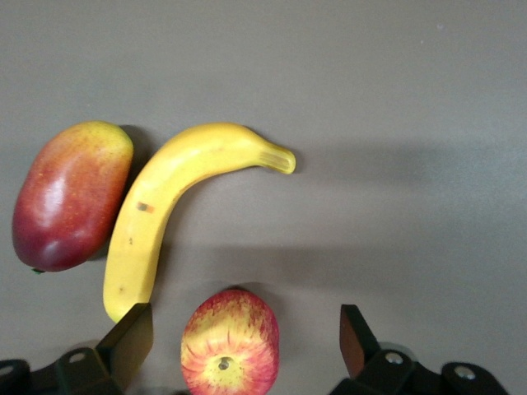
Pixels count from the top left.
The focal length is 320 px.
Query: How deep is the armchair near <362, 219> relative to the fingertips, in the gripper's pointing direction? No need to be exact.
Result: not in frame
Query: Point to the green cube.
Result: not in frame
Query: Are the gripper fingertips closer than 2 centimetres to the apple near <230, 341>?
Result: no
